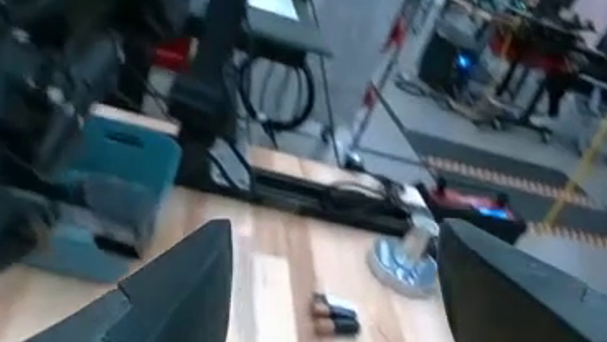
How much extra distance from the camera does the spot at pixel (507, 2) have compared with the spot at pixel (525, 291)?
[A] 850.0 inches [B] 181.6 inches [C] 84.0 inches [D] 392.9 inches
B

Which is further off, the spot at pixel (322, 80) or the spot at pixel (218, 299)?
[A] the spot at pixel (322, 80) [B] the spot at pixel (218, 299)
A

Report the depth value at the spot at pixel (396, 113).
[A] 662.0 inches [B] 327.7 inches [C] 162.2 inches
C

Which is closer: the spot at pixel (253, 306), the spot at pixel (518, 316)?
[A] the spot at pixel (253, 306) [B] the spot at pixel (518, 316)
B

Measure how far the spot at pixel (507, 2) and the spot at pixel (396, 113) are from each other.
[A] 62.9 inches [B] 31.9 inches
A

